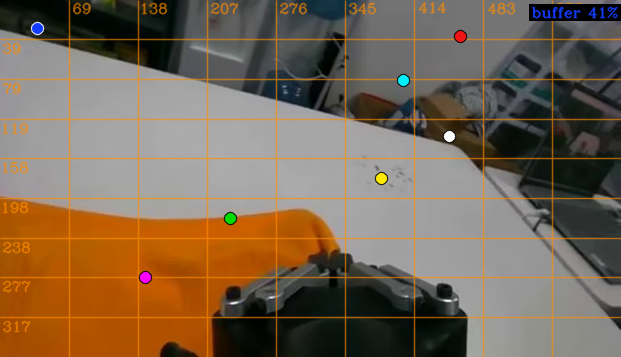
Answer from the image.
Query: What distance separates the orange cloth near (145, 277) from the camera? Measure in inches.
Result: 10.5 inches.
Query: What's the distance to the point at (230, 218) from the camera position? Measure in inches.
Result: 12.8 inches.
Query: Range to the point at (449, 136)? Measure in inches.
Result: 81.0 inches.
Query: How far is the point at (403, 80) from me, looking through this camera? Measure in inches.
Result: 84.2 inches.
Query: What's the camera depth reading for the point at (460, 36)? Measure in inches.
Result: 79.0 inches.
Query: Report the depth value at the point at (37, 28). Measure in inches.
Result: 54.9 inches.
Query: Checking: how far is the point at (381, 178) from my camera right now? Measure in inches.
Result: 21.0 inches.
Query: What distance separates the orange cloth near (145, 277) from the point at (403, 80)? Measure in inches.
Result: 85.0 inches.
